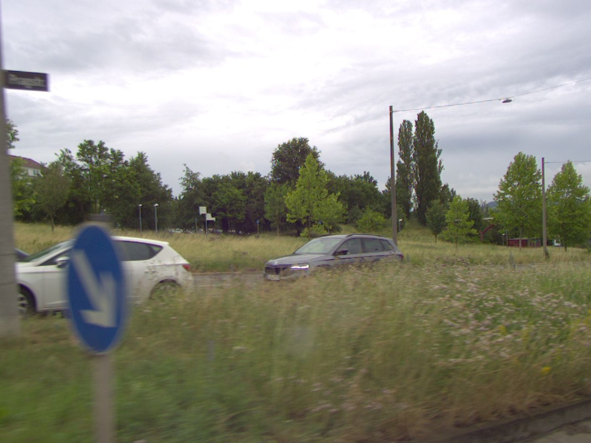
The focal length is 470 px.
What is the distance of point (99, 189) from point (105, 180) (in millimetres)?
1504

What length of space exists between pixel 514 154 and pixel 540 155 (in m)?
5.15

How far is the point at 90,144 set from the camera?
2359 inches

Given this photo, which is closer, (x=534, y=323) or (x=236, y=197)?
(x=534, y=323)

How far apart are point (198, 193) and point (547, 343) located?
71777mm

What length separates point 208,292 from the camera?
20.3ft

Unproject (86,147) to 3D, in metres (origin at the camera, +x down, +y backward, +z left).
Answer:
(-9.26, -59.24, 27.08)

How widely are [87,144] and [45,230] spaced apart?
6360 cm

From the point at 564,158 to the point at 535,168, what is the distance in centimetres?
1797

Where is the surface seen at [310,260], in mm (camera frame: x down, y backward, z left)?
(917, -11486, -340)

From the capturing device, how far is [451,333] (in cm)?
423

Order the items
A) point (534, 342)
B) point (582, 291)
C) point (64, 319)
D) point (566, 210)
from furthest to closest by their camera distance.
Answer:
point (566, 210), point (582, 291), point (64, 319), point (534, 342)

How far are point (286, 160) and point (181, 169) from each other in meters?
16.5

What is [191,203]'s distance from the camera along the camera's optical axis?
238 feet

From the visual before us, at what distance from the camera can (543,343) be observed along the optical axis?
4615 mm

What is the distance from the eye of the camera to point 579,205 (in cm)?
7149

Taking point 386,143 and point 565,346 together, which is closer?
point 565,346

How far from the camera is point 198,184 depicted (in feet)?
254

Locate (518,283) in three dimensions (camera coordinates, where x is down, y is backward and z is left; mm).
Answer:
(912, -7429, -3380)

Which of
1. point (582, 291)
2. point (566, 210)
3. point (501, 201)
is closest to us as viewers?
point (582, 291)

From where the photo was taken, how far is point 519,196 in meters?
56.1

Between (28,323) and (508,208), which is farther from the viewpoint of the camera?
(508,208)

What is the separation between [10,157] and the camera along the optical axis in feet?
69.0
